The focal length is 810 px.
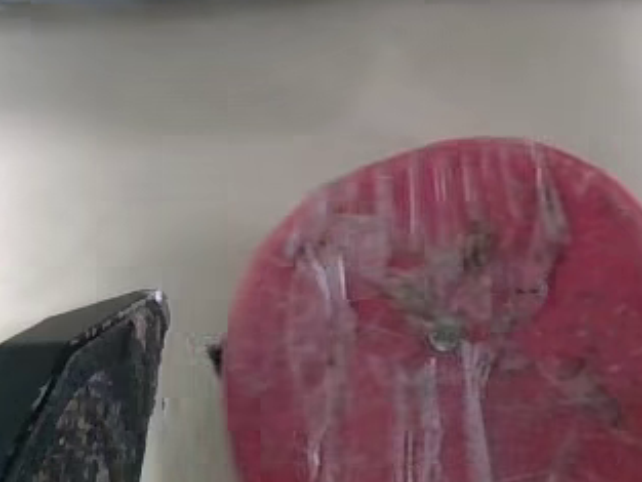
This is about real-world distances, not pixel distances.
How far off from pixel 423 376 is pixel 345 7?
7.0cm

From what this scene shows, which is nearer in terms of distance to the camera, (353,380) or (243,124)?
(353,380)

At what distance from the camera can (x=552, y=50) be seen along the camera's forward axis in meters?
0.130

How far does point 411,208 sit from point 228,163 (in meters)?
0.034

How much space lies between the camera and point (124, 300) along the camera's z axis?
10.1cm

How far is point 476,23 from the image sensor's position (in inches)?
5.20

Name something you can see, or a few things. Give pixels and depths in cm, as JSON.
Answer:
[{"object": "red tape measure", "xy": [472, 380], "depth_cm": 8.7}]

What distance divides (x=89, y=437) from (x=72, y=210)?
4.6cm

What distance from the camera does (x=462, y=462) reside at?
0.082 m

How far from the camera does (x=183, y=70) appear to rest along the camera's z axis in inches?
5.00

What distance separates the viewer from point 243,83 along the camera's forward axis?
0.126m

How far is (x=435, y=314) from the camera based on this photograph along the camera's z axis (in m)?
0.091

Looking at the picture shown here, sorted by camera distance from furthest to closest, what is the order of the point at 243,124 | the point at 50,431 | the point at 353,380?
the point at 243,124 > the point at 353,380 > the point at 50,431

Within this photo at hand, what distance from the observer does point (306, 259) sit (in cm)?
9.7

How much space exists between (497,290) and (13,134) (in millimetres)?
75

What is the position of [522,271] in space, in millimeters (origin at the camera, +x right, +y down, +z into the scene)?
(23, 4, 92)

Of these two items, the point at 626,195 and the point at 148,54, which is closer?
the point at 626,195

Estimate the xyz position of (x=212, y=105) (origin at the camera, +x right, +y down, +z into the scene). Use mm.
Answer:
(-16, -21, 124)
